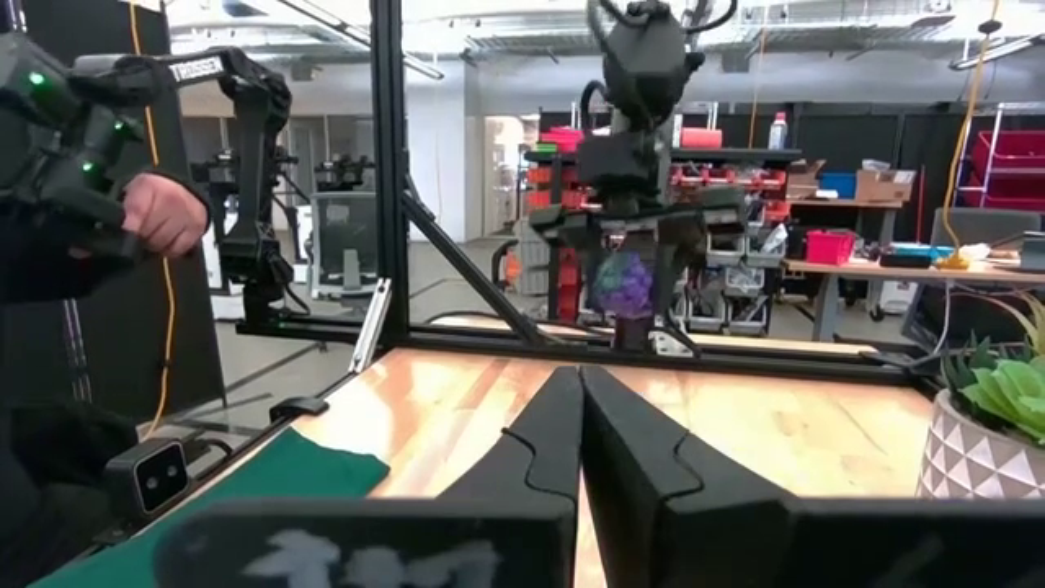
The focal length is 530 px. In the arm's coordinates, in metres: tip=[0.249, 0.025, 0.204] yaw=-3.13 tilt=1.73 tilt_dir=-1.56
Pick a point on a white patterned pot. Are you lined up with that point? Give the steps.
White patterned pot: pixel (982, 464)
Spot straight below the gripper: below the image
Gap right in the image ≈ 0.250 m
Gap up in the image ≈ 0.167 m
Image right, in the arm's axes = (cos(yaw), sin(yaw)) = (cos(-3.13), sin(-3.13)) = (-1.000, -0.012)
Image up, in the arm's axes = (-sin(yaw), cos(yaw)) = (0.012, -1.000)
Move = gap right · image right + gap up · image up = 0.250 · (-1.000, -0.012) + 0.167 · (0.012, -1.000) = (-0.248, -0.170) m
Target = tip + move = (0.249, 0.025) + (-0.248, -0.170) = (0.001, -0.145) m
Length of the move = √((-0.248)² + (-0.170)²) = 0.301 m
Lined up (within 0.02 m)? 0.301 ≥ 0.02, so no
